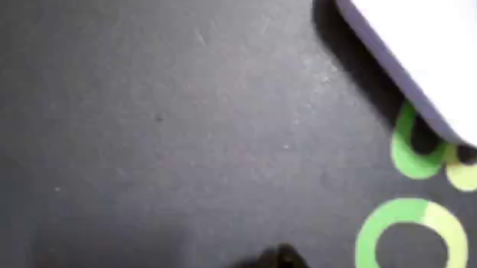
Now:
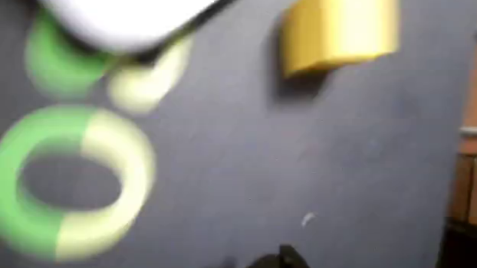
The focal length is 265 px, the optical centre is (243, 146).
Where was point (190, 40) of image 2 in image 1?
out of view
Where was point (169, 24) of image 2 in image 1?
out of view
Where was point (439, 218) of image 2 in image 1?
out of view
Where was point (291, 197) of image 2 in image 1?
out of view
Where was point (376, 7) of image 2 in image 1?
out of view
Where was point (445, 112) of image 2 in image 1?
out of view
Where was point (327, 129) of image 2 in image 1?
out of view
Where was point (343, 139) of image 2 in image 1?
out of view
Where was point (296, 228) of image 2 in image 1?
out of view
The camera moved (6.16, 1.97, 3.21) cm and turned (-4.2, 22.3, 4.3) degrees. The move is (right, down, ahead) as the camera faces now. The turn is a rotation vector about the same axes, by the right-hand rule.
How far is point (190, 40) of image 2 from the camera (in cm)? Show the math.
In image 1: out of view, so can't triangulate
Depth by eye ≈ 8.3 cm
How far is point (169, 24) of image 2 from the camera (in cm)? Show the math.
In image 1: out of view, so can't triangulate
Depth by eye ≈ 7.2 cm
